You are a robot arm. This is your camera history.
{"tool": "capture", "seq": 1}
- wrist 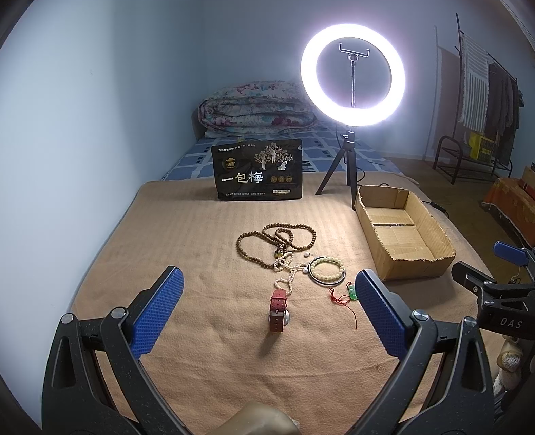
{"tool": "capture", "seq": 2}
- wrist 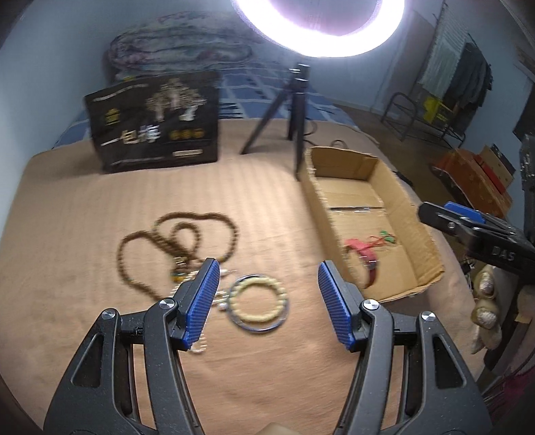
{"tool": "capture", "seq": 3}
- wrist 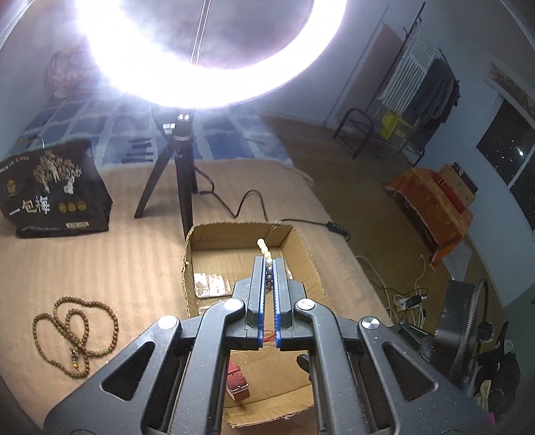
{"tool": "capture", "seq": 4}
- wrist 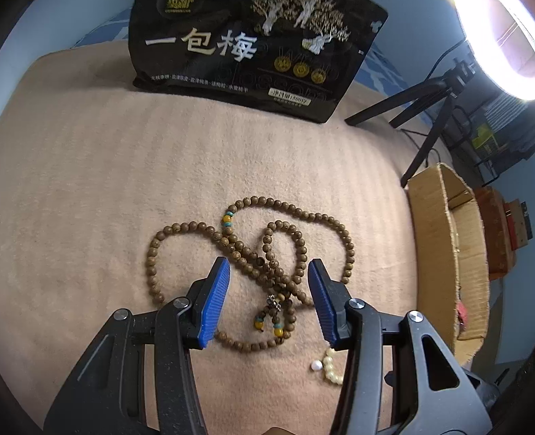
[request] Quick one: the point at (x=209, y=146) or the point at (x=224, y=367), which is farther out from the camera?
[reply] the point at (x=209, y=146)
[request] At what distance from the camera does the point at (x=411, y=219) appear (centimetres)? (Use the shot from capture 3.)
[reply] about 133.1 cm
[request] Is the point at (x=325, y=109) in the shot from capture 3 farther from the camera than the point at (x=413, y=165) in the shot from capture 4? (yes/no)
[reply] yes
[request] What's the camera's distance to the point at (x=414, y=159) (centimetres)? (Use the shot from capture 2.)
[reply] about 132.8 cm
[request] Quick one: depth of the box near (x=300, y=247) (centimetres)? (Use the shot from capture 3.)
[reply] about 32.0 cm
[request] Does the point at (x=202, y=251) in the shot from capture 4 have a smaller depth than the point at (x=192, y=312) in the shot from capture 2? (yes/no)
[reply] no
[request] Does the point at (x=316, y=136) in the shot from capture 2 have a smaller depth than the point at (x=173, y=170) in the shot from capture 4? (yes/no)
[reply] no
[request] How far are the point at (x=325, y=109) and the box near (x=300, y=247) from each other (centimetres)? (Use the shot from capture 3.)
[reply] about 190.6 cm
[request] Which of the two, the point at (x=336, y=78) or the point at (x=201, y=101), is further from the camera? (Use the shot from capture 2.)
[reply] the point at (x=336, y=78)
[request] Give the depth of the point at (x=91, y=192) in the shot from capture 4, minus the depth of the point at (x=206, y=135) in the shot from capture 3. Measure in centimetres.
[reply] -43.3 cm
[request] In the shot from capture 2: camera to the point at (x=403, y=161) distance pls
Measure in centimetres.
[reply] about 125.1 cm
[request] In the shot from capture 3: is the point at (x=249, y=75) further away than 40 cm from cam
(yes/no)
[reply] no
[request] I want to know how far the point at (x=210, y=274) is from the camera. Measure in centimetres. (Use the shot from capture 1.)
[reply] about 36.4 cm
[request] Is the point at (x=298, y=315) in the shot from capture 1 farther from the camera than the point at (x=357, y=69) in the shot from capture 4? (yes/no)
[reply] yes
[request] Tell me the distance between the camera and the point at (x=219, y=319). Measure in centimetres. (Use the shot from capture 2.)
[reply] about 20.5 cm
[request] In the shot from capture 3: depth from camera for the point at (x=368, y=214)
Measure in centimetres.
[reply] about 118.5 cm
